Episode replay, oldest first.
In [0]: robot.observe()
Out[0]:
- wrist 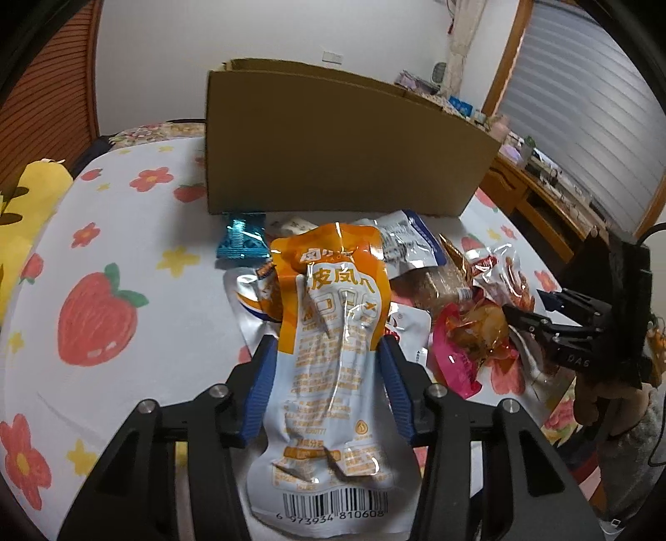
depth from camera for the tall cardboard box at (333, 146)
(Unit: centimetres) 18.4
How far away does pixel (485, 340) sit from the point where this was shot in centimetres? 14.1
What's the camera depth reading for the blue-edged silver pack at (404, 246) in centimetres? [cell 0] 18.8
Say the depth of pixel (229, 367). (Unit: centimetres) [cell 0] 12.6
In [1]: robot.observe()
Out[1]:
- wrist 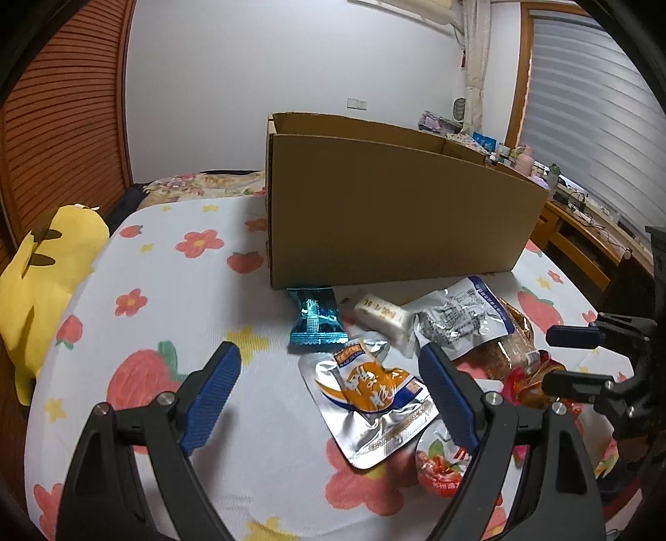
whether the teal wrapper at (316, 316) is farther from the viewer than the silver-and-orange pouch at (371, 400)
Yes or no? Yes.
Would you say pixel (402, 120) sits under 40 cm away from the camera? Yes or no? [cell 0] Yes.
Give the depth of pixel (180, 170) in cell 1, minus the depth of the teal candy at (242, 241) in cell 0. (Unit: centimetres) 152.5
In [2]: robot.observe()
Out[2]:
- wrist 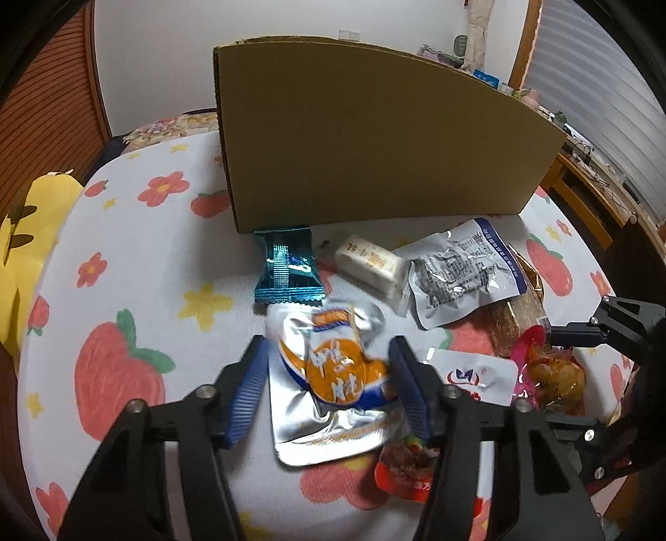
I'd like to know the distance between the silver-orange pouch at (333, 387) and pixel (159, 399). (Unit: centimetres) 9.0
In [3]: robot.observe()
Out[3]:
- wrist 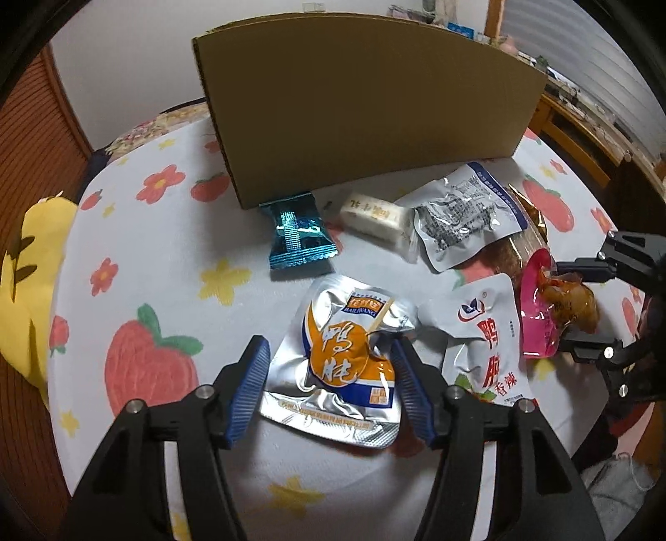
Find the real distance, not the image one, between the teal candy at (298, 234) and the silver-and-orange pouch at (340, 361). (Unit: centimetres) 7.0
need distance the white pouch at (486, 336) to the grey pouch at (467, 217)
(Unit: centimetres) 7.6
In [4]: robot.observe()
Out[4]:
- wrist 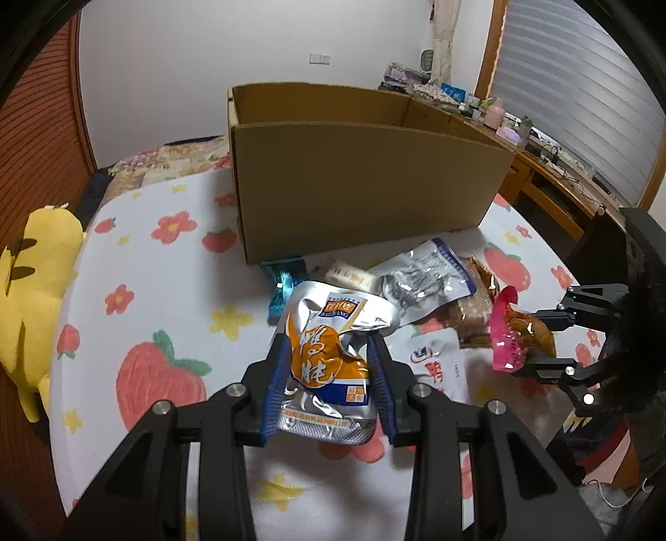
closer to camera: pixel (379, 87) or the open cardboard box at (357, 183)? open cardboard box at (357, 183)
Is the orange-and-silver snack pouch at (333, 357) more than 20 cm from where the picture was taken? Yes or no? No.
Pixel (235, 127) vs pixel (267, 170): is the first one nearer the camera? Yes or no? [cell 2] Yes.
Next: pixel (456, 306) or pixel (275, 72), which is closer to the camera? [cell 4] pixel (456, 306)
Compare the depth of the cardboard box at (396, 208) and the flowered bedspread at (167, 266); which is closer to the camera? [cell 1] cardboard box
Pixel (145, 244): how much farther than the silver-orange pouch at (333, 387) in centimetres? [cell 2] 4.9
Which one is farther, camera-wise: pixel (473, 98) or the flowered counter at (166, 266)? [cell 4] pixel (473, 98)
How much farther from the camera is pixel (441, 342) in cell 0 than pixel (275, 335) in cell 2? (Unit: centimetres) 3.0
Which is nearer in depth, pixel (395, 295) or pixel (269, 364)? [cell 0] pixel (269, 364)
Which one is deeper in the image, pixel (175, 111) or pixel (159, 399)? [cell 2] pixel (175, 111)
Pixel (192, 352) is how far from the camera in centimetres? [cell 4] 15.6
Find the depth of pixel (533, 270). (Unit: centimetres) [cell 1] 29.7
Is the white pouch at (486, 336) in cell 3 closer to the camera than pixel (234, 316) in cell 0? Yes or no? Yes.
